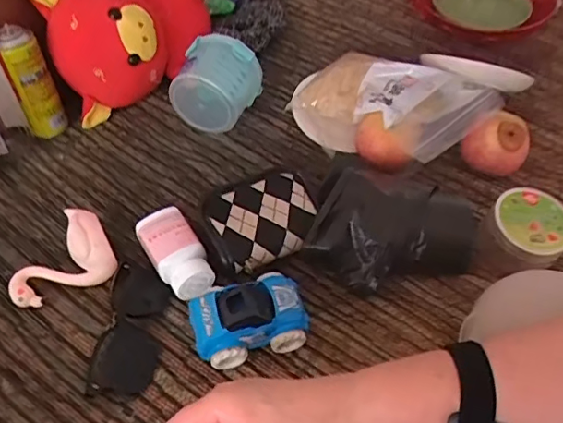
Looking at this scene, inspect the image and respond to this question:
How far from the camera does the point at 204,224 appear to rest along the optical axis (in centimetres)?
55.7

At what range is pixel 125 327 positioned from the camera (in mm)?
536

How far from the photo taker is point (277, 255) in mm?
568

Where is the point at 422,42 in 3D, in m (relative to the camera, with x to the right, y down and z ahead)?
(0.205, -0.247, 0.801)

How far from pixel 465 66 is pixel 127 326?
0.478 m

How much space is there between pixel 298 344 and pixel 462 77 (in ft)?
1.262

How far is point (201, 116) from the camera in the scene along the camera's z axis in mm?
690

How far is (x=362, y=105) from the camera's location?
2.115 feet

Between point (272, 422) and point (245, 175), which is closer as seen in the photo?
point (272, 422)

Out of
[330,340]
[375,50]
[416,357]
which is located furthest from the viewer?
[375,50]

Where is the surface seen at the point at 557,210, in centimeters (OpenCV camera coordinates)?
(29.5, -0.1, 58.8)

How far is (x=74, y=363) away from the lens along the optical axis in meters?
0.507

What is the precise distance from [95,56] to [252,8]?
25.7 centimetres

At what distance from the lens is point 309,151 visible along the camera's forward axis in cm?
67.8

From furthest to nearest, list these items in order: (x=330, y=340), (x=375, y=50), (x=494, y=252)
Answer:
(x=375, y=50) > (x=494, y=252) > (x=330, y=340)

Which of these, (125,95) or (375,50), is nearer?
(125,95)

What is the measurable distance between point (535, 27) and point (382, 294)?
0.450 m

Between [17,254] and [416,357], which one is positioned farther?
[17,254]

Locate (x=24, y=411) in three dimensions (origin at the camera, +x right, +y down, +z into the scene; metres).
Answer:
(-0.224, 0.174, 0.479)

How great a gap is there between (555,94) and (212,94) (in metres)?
0.474

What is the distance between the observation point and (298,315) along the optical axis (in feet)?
1.672

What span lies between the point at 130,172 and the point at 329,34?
369 mm

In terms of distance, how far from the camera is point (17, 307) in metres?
0.539
